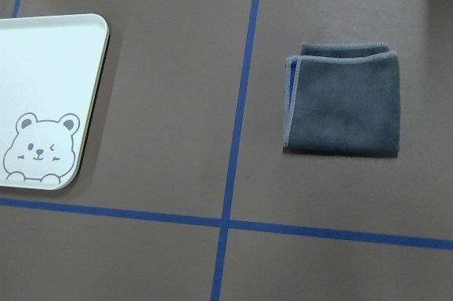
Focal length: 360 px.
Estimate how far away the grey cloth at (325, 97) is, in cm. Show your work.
Actual size ~ 12.8 cm
Endpoints: (284, 96), (399, 99)
Size in the image = sqrt((399 - 284)**2 + (99 - 96)**2) = 115 px
Distance = focal length * actual size / size in the image = 360 * 12.8 / 115 = 40.1 cm
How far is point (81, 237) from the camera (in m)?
0.452
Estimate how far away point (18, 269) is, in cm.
45.9
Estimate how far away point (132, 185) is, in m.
0.456
